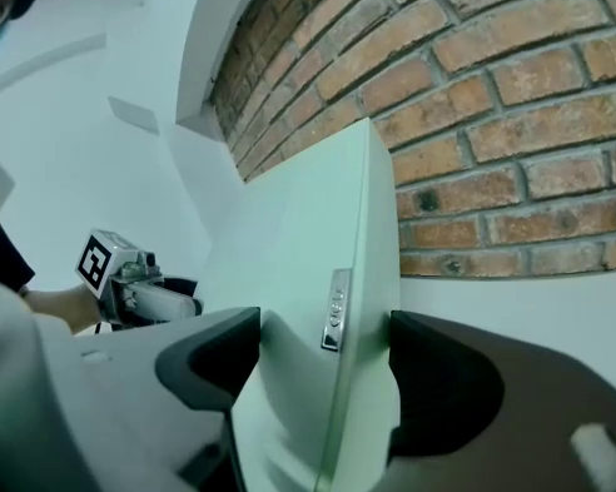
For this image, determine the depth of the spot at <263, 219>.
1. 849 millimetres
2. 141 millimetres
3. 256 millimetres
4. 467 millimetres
2.
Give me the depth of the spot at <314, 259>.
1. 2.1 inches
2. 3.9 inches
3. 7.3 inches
2.
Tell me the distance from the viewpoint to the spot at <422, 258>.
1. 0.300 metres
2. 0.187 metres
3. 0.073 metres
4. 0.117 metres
1.
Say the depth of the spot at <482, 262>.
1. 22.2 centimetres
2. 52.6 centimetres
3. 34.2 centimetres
1.
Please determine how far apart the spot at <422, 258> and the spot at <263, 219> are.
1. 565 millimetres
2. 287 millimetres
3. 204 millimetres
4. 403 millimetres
2.
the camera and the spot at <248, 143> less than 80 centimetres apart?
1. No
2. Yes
2.
